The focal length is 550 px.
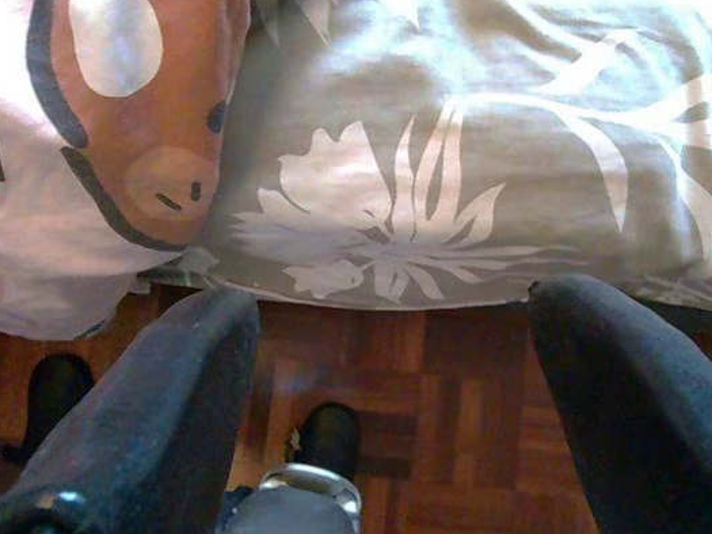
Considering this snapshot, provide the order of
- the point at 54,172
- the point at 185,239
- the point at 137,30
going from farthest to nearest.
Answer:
1. the point at 185,239
2. the point at 54,172
3. the point at 137,30

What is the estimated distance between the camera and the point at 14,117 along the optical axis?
22.1 cm

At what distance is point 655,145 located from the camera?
0.868 ft

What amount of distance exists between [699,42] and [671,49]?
14mm

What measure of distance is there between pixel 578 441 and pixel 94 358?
2.271ft

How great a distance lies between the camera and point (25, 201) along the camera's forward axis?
248 millimetres

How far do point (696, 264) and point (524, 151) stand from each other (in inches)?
5.12

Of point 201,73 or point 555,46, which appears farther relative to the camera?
point 555,46

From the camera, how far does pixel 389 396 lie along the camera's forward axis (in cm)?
66.8

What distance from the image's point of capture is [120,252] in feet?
0.907

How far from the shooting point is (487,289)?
0.362 m

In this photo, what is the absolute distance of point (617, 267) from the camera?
0.310 meters

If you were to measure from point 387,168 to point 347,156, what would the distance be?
0.021 metres

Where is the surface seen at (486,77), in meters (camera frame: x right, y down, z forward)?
(0.063, -0.091, 0.258)

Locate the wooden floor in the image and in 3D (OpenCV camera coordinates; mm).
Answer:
(430, 492), at (92, 277, 657)

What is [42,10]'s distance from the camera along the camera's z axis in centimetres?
20.8

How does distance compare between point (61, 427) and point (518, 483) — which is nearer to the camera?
point (61, 427)

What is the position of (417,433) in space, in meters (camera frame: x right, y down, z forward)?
(0.075, 0.206, 0.664)
